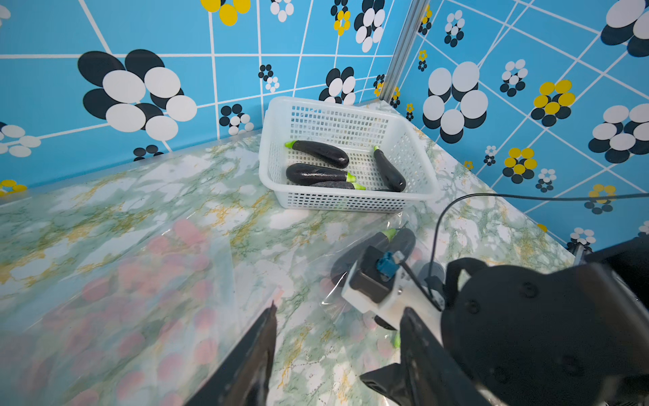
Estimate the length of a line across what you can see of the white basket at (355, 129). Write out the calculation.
Real size: about 35.8 cm
Opposite edges: (259, 151), (428, 159)
Size in the image = sqrt((428 - 259)^2 + (159 - 151)^2) = 169 px
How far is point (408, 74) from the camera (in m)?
0.828
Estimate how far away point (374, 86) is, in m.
0.846
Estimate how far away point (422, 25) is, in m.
0.738
